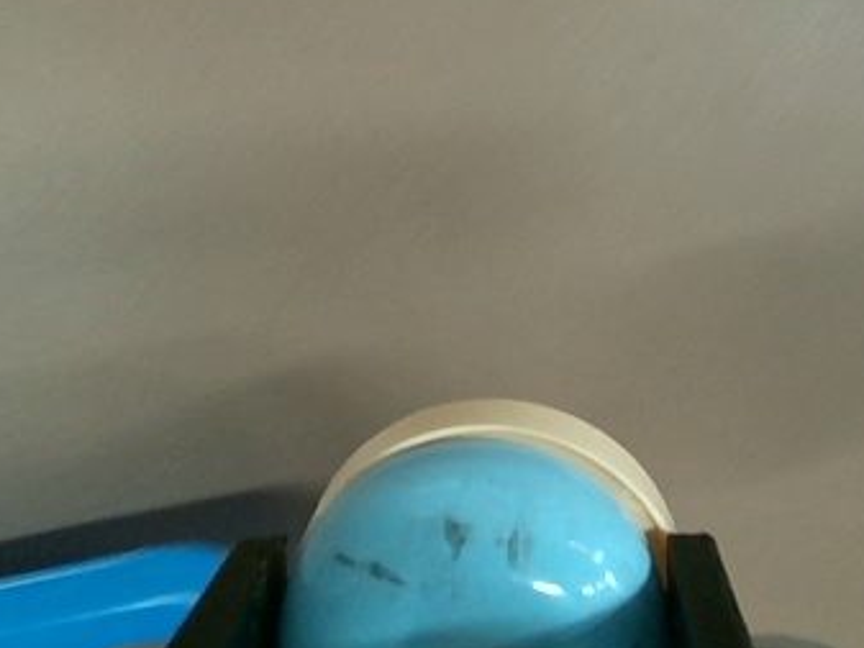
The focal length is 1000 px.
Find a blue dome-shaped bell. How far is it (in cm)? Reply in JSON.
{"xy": [475, 582], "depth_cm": 12.9}
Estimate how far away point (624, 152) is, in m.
0.26
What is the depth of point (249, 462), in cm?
26.8
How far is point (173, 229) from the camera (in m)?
0.26
